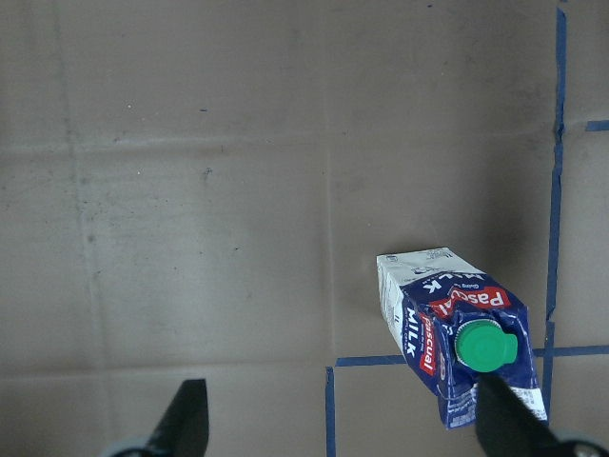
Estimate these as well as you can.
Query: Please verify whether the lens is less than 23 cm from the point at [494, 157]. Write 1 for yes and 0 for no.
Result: 0
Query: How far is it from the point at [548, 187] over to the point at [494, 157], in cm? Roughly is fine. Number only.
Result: 6
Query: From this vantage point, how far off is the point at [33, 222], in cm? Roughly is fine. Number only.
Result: 45
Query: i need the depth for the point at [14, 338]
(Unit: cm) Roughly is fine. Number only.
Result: 47
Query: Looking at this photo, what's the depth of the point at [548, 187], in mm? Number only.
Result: 448
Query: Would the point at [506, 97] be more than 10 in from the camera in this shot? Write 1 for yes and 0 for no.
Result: 1
